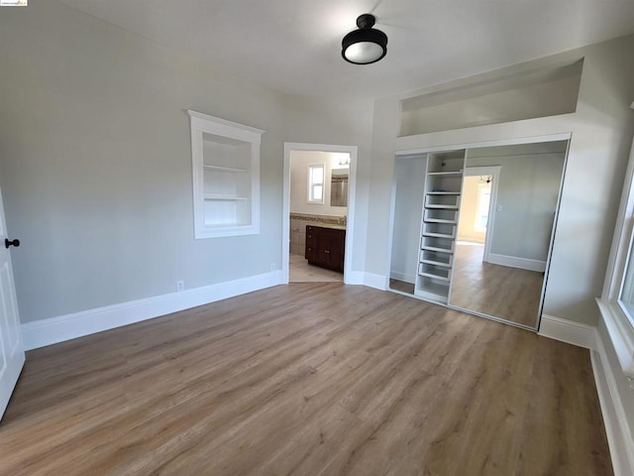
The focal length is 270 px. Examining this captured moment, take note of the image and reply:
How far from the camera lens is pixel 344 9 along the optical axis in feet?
6.93

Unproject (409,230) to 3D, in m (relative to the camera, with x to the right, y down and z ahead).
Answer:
(1.52, -0.12, 4.49)

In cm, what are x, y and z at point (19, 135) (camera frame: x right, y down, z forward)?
(-230, -79, 211)

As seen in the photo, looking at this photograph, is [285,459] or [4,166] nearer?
[285,459]

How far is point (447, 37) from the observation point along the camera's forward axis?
95.9 inches

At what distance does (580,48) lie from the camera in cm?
253

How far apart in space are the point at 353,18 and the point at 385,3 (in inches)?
11.4

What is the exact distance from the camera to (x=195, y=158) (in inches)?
122

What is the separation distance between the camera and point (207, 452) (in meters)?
1.45

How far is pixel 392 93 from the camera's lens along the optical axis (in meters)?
3.82

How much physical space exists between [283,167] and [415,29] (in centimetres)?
229

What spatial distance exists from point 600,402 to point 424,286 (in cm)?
217

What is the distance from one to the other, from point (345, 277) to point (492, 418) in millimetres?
2875

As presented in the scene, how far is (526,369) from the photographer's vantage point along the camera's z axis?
2.28 metres

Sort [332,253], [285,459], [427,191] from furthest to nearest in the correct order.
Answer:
[332,253] → [427,191] → [285,459]

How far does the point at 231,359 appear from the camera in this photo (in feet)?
7.50

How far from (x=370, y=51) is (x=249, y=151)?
199cm

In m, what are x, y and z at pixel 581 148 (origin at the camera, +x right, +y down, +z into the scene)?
(2.51, -0.85, 2.58)

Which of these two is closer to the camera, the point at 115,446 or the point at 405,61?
the point at 115,446

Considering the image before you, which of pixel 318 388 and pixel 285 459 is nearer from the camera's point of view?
pixel 285 459

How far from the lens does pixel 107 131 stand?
8.21 feet

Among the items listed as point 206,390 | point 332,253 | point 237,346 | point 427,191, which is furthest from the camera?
point 332,253

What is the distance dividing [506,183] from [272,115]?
183 inches
